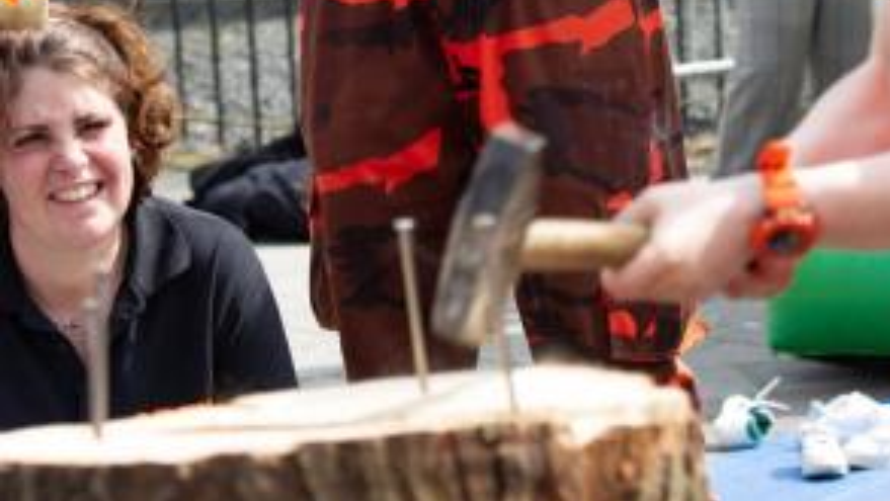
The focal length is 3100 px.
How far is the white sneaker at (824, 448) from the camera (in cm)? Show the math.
Opposite edges: (823, 425), (823, 479)
Real size across the line of sight ≈ 10.4 cm
Size in the image = 479 - 425 = 54 px
Depth = focal length · real size / size in the image = 3100 · 10.4 / 54 = 597.0 cm
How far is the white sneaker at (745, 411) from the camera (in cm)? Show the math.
Opposite edges: (705, 436), (786, 405)
Real size across the line of sight ≈ 17.6 cm
Size in the image = √((786 - 705)² + (436 - 405)²) = 87 px
Depth = focal length · real size / size in the image = 3100 · 17.6 / 87 = 627.1 cm
